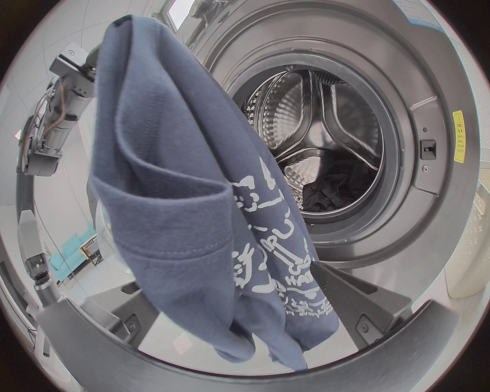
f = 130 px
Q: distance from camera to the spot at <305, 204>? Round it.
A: 0.35 metres.
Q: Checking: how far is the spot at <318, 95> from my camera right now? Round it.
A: 0.30 metres.
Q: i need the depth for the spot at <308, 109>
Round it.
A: 0.34 metres.
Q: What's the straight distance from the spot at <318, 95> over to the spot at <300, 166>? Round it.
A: 0.25 metres.
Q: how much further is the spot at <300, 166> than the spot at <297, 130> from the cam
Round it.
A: 0.07 metres.
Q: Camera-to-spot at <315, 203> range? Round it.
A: 0.33 metres.
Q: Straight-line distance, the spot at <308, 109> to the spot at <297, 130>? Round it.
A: 0.08 metres.
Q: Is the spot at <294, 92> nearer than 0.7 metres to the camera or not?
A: Yes.
